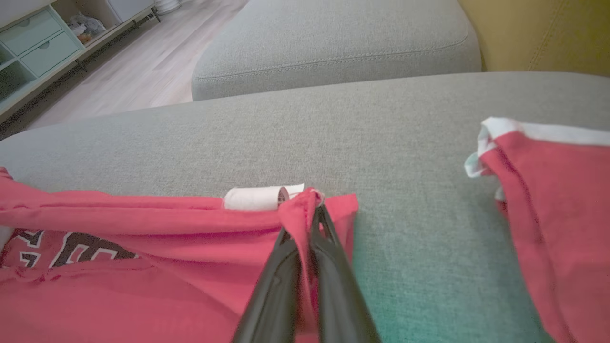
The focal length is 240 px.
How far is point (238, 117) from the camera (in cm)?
25.6
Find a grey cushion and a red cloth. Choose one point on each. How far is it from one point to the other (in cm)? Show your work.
Grey cushion: at (295, 43), depth ~ 41.0 cm
Red cloth: at (170, 296), depth ~ 13.2 cm
Offset in the image plane ~ 32.4 cm
Depth offset = 41.0 - 13.2 = 27.8 cm
Total distance = sqrt(offset in the image plane**2 + depth offset**2) = sqrt(32.4**2 + 27.8**2) = 42.7 cm
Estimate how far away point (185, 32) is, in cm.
187.1
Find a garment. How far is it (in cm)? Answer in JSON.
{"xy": [547, 160], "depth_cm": 9.9}
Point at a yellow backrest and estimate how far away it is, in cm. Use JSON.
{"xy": [541, 35], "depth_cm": 28.1}
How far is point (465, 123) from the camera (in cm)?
18.5
